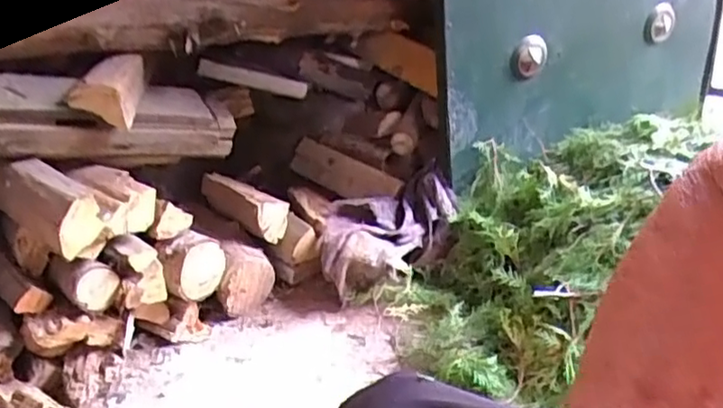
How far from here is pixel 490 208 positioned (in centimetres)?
124.8

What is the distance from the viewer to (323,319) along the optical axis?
3.757ft

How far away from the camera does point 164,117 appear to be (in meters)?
1.104

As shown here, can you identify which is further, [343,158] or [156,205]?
[343,158]

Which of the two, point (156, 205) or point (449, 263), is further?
point (449, 263)

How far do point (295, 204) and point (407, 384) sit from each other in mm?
875

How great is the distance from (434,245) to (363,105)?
1.587 ft

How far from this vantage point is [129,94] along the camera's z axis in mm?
1029

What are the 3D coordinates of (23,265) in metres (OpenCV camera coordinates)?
(-0.549, 0.100, 1.033)

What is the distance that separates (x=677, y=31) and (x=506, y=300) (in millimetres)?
859

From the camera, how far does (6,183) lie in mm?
997

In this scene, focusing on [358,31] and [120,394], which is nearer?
[120,394]

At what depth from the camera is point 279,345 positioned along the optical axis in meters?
1.086

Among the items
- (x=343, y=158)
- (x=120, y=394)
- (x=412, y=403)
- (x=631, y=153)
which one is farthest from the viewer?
(x=343, y=158)

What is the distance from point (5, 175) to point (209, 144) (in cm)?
33.8

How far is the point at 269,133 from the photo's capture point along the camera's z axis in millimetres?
1457

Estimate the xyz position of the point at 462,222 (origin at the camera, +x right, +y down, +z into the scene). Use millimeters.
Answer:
(195, 36, 1231)

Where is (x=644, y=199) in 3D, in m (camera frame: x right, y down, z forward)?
(0.446, -0.008, 1.002)

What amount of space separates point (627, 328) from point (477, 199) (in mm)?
1008

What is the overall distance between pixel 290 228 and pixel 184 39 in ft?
1.278

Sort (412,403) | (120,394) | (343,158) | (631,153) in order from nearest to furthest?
(412,403)
(120,394)
(631,153)
(343,158)

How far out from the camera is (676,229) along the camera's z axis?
27.4 cm

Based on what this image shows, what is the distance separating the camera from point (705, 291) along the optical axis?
0.867 feet
